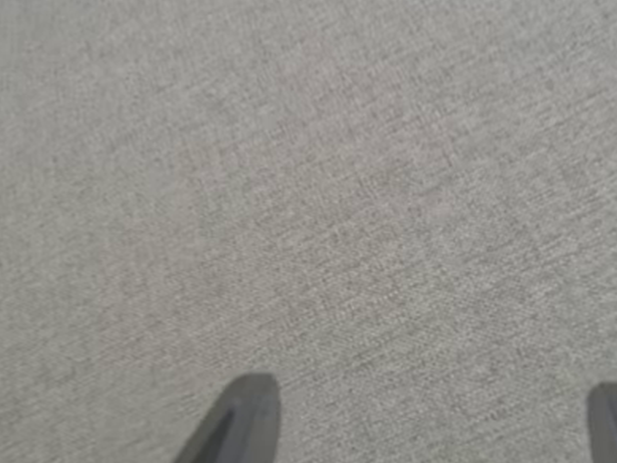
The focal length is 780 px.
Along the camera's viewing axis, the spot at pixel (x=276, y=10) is 0.235 meters out.
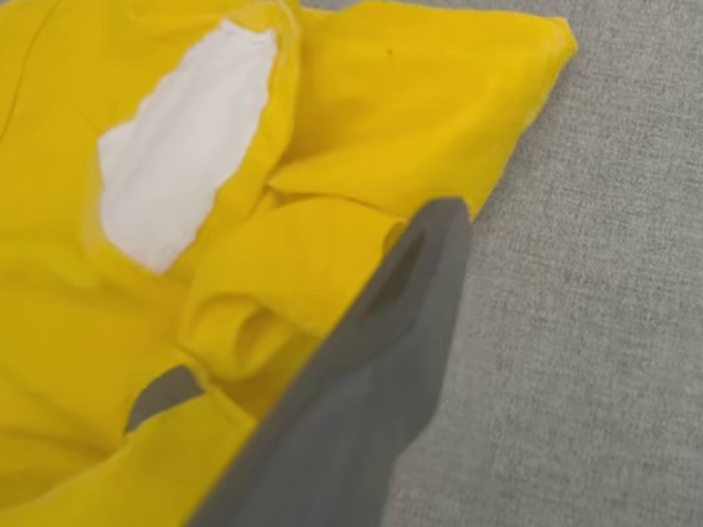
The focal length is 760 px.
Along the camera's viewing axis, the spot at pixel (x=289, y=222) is 0.173 meters out.
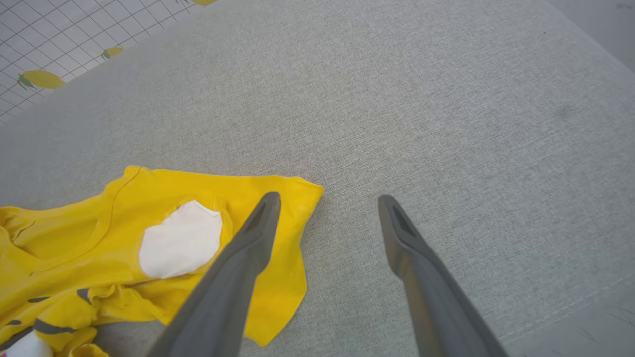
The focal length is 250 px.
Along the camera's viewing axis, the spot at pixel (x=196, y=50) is 0.290 meters out.
